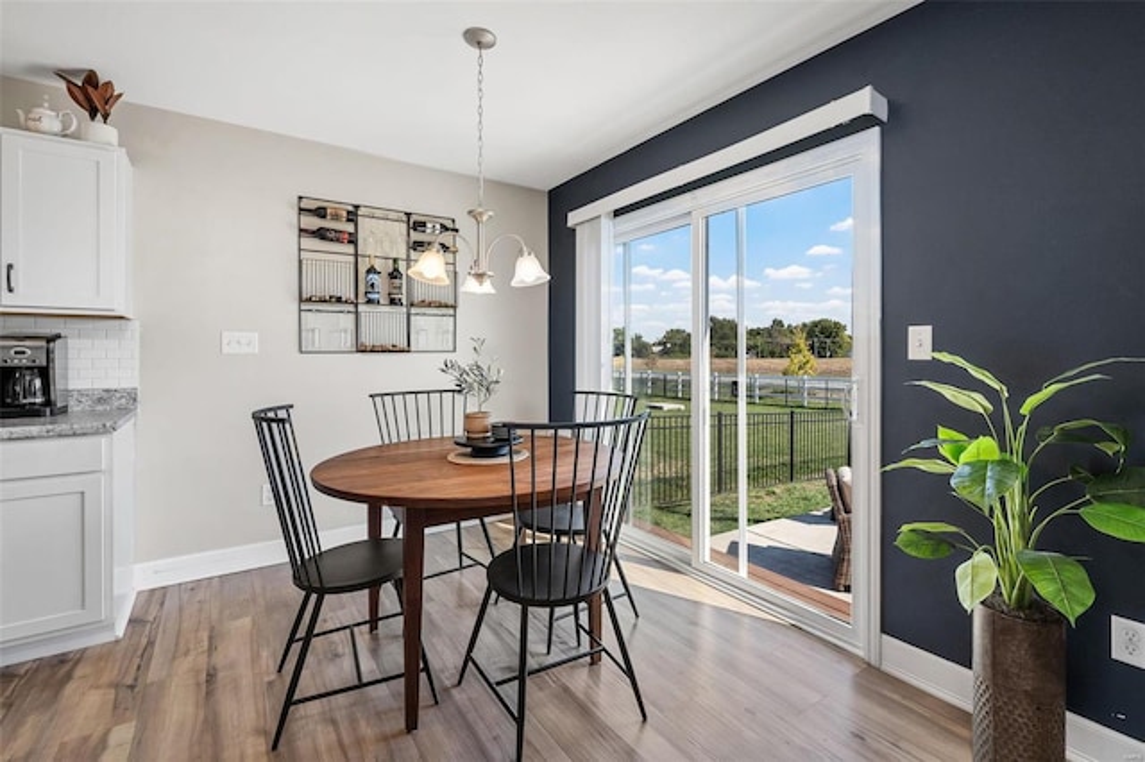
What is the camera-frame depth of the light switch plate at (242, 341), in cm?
313.1
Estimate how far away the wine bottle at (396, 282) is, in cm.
360.5
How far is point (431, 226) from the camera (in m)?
3.71
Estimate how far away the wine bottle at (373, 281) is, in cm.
351.2
